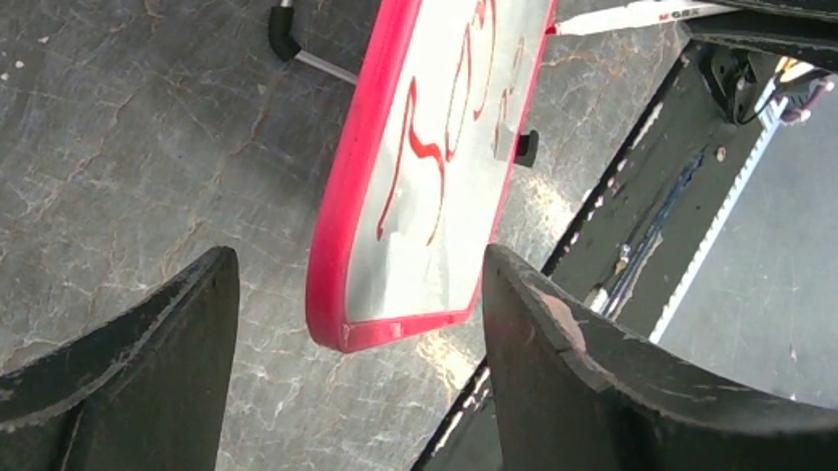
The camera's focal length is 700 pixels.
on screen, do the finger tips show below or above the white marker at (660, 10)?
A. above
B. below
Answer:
B.
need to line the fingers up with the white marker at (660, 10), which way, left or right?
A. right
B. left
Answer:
A.
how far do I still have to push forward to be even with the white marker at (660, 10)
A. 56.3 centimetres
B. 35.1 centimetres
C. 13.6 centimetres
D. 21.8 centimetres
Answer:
C.
